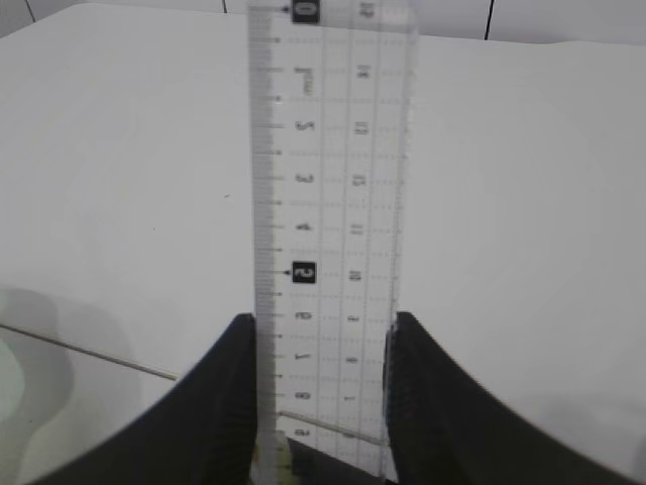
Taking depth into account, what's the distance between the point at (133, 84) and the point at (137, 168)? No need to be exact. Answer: ~19 centimeters
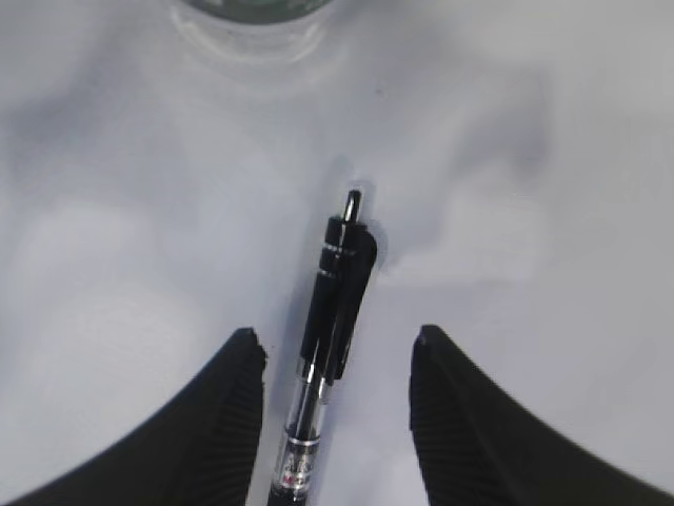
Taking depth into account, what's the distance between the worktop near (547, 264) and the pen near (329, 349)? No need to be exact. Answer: ~8 centimeters
